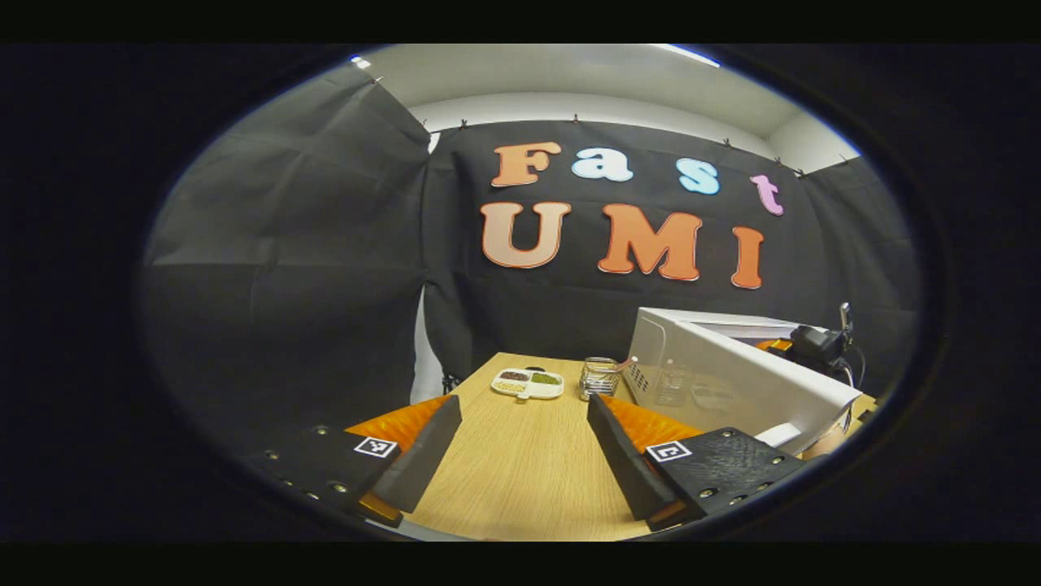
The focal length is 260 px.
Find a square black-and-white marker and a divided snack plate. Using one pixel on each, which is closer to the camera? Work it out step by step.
Square black-and-white marker: at (374, 446), depth: about 7.1 cm
Divided snack plate: at (515, 381), depth: about 61.3 cm
Comparison: 7.1 < 61.3
Closer: square black-and-white marker
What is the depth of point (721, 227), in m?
0.734
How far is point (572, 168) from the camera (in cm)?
86.3
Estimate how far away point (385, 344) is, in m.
0.813
